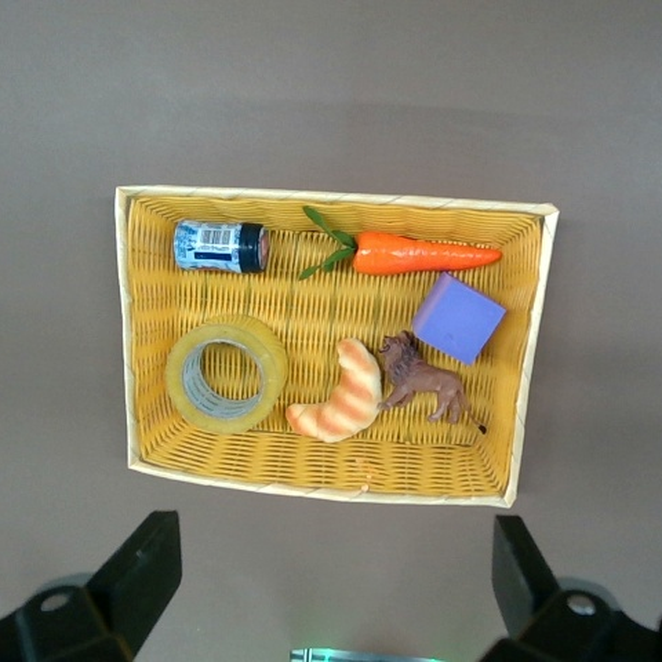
If the tape were pushed straight toward the plastic carrot, which way would it move from the camera's view, left or right?
A: right
B: left
=> A
If the plastic carrot slid steadily rightward across the picture while the tape stayed put, would their side-to-side gap shrink at first?
A: no
B: yes
=> A
Suppose a life-size photo of the yellow basket at x=408, y=458 is scaled to the real-world size of the tape. Does it get reduced?
A: yes
B: no
=> A
If claim one is that the tape is narrower than the yellow basket at x=408, y=458 and claim two is that the tape is wider than the yellow basket at x=408, y=458, which is mistaken, claim one or claim two?
A: claim one
B: claim two
=> B
